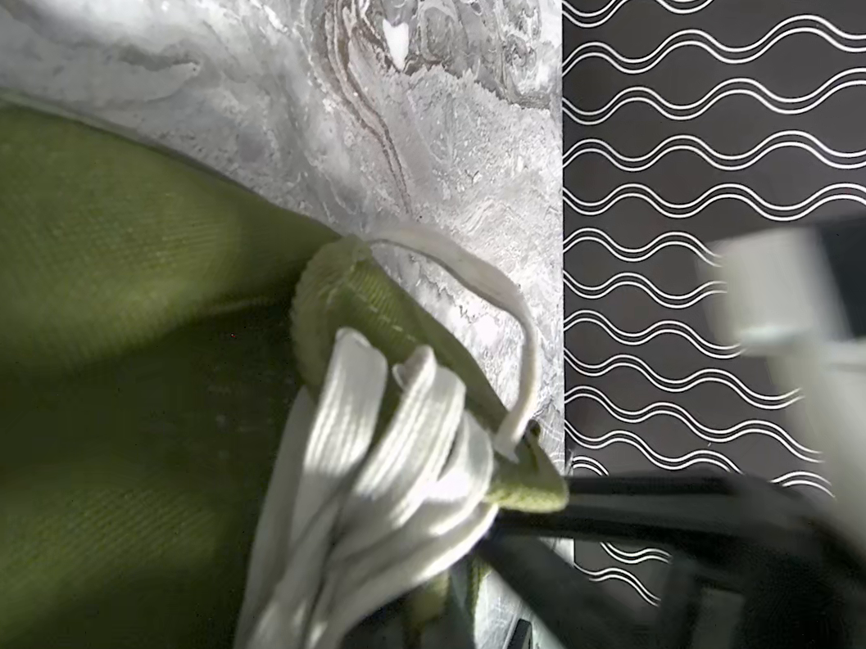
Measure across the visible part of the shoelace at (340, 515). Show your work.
True span ~ 3.2 cm
Endpoints: (268, 489), (459, 558)
Apparent span = sqrt((459 - 268)**2 + (558 - 489)**2) = 203 px
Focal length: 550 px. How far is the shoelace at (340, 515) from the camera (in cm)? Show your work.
Depth = focal length * true span / apparent span = 550 * 3.2 / 203 = 8.7 cm
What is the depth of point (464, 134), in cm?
28.5
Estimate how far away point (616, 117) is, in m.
0.520
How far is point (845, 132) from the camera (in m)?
0.451
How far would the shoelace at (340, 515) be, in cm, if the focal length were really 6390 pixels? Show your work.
Depth = focal length * true span / apparent span = 6390 * 3.2 / 203 = 100.7 cm
